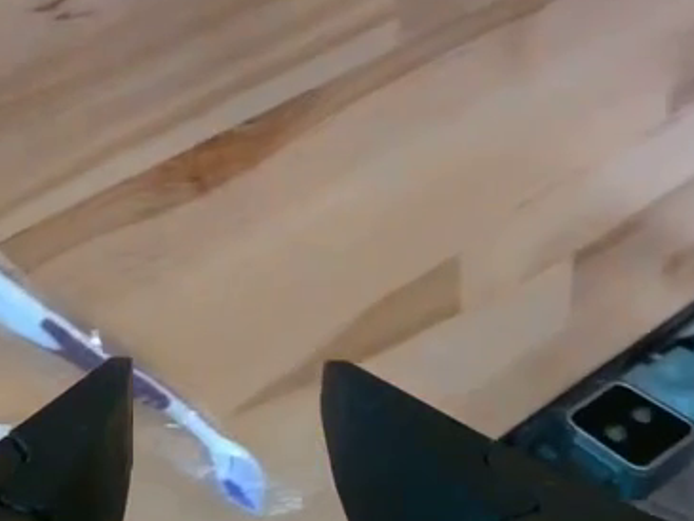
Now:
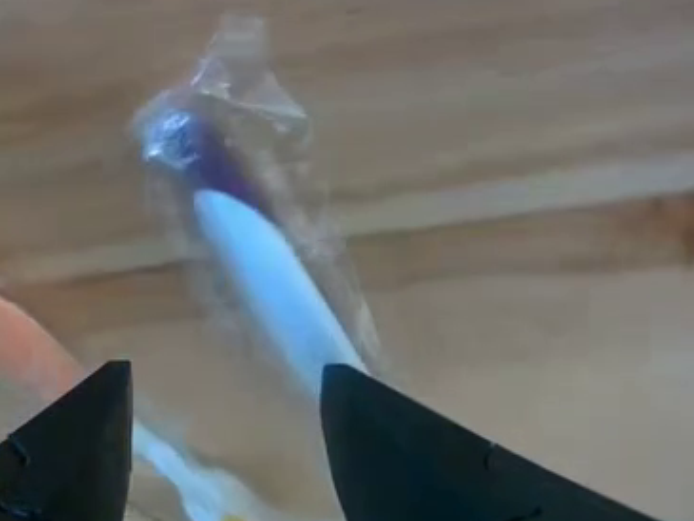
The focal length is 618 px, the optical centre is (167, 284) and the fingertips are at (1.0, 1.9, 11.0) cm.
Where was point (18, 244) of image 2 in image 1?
out of view
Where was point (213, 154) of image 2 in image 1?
out of view
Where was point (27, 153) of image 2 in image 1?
out of view
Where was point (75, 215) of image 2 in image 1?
out of view
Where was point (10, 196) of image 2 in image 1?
out of view
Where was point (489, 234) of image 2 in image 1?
[79, 213]
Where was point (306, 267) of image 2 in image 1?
out of view
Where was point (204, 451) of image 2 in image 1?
out of view
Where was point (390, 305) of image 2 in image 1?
[47, 276]
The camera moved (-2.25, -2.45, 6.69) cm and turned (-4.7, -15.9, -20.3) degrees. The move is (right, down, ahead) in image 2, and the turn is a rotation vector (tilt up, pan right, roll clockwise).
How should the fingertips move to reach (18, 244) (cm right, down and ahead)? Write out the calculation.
Same point in image 1: out of view, so can't triangulate
Depth ≈ 10.5 cm
Right of the camera = (x − centre x) × depth ÷ focal length = (18 − 167) × 10.5 ÷ 618 = -2.5 cm
Down from the camera = (y − centre y) × depth ÷ focal length = (244 − 284) × 10.5 ÷ 618 = -0.7 cm
From the fingertips = (right, down, depth) − fingertips = (-2.5, -0.7, 10.5) − (1.0, 1.9, 11.0) = (-3.5, -2.6, -0.5) cm
Between the fingers? no
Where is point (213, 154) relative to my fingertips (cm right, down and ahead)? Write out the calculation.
Same point in image 1: out of view, so can't triangulate
Depth ≈ 9.8 cm
Right of the camera = (x − centre x) × depth ÷ focal length = (213 − 167) × 9.8 ÷ 618 = 0.7 cm
Down from the camera = (y − centre y) × depth ÷ focal length = (154 − 284) × 9.8 ÷ 618 = -2.1 cm
From the fingertips = (right, down, depth) − fingertips = (0.7, -2.1, 9.8) − (1.0, 1.9, 11.0) = (-0.3, -4.0, -1.2) cm
Between the fingers? no
